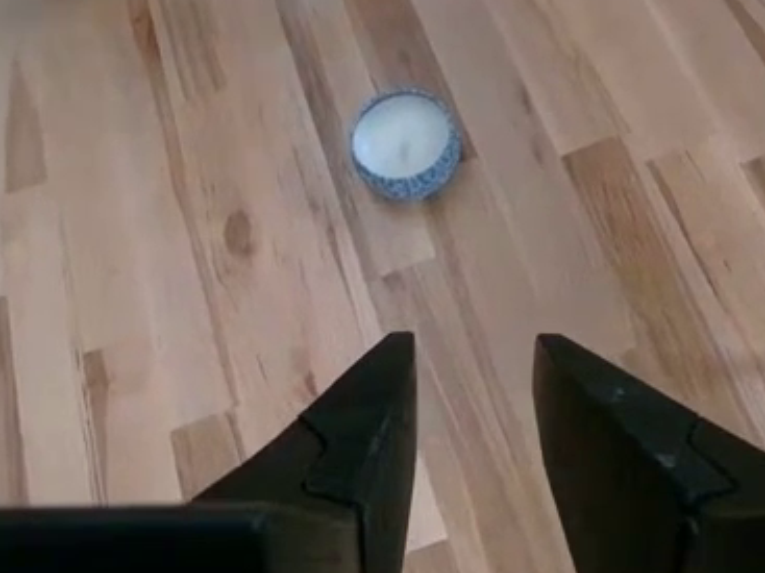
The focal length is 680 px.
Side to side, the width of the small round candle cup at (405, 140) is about 2.5 in.
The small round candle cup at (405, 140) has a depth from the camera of 15.2 in.
